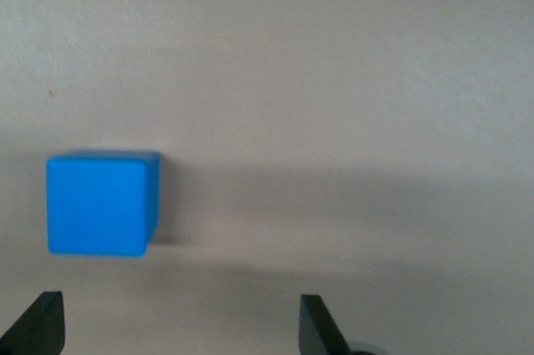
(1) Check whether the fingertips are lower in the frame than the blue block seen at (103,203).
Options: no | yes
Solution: yes
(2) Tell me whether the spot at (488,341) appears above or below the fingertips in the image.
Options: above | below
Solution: below
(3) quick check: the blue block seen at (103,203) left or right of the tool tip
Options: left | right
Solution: left
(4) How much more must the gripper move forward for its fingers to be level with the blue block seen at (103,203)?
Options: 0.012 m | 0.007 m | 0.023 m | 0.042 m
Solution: 0.042 m
